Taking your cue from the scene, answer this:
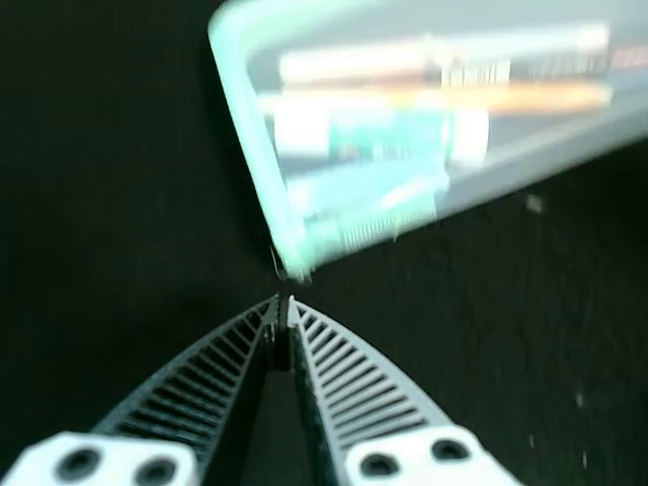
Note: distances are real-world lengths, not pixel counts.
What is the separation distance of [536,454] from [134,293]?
5.67 inches

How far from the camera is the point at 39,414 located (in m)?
0.155

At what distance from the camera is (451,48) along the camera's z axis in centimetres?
20.0

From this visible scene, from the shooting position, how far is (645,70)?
19.1cm

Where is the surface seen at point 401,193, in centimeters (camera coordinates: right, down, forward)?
(3.4, -1.7, 17.6)

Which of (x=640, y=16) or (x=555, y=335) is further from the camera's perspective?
(x=640, y=16)

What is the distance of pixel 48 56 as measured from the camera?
0.209 m

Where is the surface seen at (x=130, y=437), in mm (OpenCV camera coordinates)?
(-31, 34, 79)

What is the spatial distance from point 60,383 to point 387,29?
0.627 ft

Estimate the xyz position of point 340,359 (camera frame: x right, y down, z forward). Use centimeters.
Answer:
(0.6, 2.8, 10.4)

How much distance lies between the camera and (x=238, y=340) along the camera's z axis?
4.45 inches

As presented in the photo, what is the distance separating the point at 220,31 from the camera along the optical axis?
200 mm

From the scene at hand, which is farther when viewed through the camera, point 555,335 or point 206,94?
point 206,94

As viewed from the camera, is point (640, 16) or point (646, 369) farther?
point (640, 16)

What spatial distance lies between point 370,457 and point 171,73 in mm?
181

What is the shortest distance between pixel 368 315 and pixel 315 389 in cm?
6.8

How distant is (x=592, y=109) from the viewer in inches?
7.31

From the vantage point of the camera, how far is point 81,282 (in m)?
0.170

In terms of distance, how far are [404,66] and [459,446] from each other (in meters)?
0.162

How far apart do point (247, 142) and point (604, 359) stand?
0.481 feet

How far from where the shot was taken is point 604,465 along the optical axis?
141mm
